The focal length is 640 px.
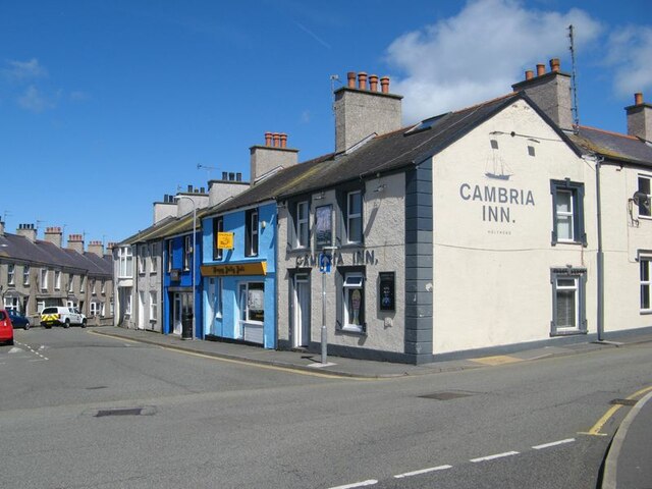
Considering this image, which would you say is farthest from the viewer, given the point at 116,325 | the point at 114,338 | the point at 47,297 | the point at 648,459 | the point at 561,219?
the point at 47,297

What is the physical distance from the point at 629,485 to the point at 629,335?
17.3 m

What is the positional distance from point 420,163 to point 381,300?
3.95 metres

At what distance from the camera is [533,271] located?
19.2m

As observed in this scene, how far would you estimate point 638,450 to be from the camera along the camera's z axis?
6.97m

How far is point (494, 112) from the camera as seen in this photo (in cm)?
1852

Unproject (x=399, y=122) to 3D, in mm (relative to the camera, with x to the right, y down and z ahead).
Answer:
(2929, -4827, 25188)

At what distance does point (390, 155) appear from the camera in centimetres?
1941

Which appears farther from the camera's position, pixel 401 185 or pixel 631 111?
pixel 631 111

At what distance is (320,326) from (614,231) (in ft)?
34.3

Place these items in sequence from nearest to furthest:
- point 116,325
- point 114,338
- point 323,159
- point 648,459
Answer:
point 648,459, point 323,159, point 114,338, point 116,325

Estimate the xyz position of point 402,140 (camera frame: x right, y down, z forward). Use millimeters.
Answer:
(2547, -3457, 21031)

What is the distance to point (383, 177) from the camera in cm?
1811

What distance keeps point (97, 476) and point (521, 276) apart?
1487 cm

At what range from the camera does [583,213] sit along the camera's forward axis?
20.6 meters

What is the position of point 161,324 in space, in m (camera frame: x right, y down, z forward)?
(-9.58, 4.65, 36.97)

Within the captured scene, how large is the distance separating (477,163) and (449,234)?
2388 millimetres

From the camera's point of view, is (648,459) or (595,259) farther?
(595,259)

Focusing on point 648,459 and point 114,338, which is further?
point 114,338

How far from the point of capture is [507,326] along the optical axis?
18.4 metres

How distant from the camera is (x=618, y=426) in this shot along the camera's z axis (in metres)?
8.42

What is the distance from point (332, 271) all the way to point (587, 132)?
457 inches

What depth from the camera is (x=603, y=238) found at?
21109mm
